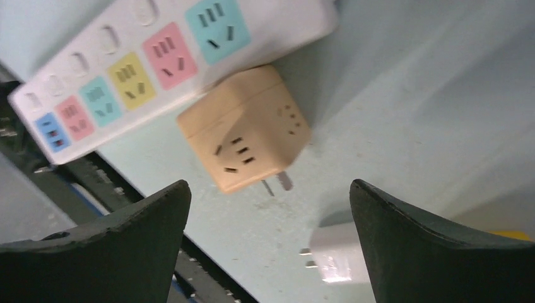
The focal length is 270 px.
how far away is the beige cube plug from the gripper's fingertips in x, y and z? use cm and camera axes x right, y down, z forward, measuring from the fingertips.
-1.3, -3.1, -0.4
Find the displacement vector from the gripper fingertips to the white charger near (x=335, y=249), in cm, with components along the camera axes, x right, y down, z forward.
4.7, 5.1, 4.2
